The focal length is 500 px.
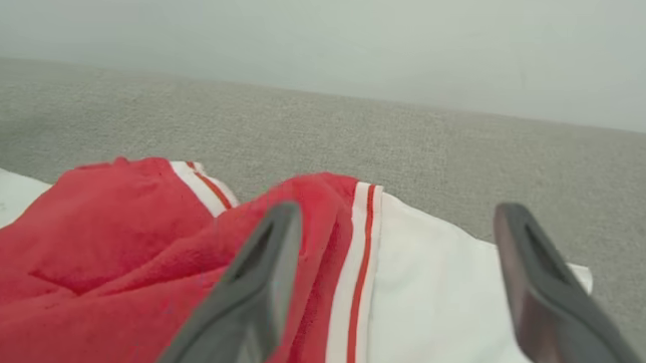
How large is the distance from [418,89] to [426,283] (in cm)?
36.2

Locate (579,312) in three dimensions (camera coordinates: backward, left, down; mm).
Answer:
(-73, -41, 21)

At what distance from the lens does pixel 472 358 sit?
0.676 feet

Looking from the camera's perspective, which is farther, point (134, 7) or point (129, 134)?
point (134, 7)

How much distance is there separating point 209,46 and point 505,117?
1.182 feet

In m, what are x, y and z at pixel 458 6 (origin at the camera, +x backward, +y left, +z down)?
(-0.495, -0.141, -0.183)

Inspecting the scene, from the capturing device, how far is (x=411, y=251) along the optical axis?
254 mm

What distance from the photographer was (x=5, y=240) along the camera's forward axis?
211 mm

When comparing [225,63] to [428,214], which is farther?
[225,63]

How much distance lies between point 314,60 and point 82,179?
375 mm

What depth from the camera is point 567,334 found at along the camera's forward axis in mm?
70

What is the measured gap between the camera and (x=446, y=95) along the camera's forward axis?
0.55m

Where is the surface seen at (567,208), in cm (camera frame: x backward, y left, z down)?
(-28.8, -15.3, 1.6)

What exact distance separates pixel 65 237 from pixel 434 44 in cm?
42.6

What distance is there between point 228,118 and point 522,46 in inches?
12.77

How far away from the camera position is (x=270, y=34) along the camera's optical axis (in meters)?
0.57

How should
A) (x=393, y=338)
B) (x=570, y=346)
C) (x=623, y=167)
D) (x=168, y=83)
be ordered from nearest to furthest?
(x=570, y=346) < (x=393, y=338) < (x=623, y=167) < (x=168, y=83)

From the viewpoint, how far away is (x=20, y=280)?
0.19 meters

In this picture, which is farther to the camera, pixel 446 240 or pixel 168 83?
pixel 168 83

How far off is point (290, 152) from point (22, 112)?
198mm

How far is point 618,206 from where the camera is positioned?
291 millimetres

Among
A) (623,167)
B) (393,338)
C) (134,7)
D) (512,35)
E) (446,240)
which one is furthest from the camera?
(134,7)

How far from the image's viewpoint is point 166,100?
396 millimetres
